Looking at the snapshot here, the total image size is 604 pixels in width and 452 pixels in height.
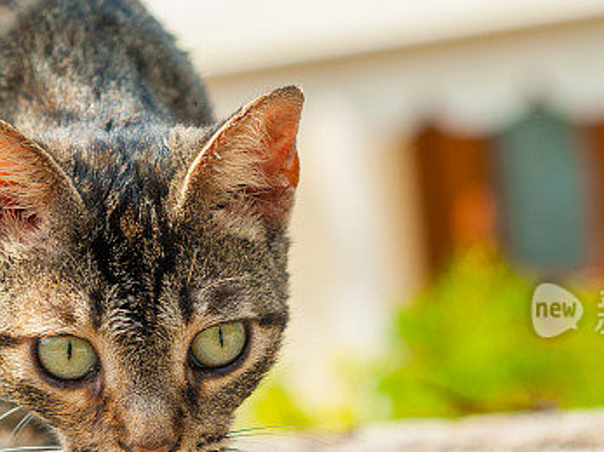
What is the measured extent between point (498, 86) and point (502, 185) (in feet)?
9.75

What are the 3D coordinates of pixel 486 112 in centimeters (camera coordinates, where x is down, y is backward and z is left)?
(-44, -495, -72)

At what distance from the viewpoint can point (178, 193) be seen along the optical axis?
64.3 inches

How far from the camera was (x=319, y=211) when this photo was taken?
22.5 ft

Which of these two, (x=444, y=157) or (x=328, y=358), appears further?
(x=444, y=157)

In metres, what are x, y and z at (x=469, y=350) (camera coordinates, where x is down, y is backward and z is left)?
(0.44, -4.44, -0.59)

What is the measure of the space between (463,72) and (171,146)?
3196 mm

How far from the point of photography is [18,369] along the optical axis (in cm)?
166

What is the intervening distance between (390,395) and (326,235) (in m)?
2.42

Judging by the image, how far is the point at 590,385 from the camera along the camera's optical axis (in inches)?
168

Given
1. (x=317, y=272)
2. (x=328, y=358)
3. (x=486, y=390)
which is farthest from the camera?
(x=317, y=272)

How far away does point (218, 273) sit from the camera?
1.66m

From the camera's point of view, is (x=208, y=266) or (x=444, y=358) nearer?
(x=208, y=266)

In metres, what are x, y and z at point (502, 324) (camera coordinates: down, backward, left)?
(0.36, -4.55, -0.72)

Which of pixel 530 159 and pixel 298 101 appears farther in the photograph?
pixel 530 159

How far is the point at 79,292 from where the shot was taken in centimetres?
160

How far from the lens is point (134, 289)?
1.59m

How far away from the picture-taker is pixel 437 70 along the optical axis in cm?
479

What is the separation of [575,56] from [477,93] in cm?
38

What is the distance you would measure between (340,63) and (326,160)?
2062mm

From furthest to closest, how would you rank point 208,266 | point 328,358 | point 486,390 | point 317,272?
point 317,272 → point 328,358 → point 486,390 → point 208,266

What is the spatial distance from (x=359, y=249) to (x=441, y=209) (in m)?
1.06

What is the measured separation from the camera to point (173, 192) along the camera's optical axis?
64.6 inches
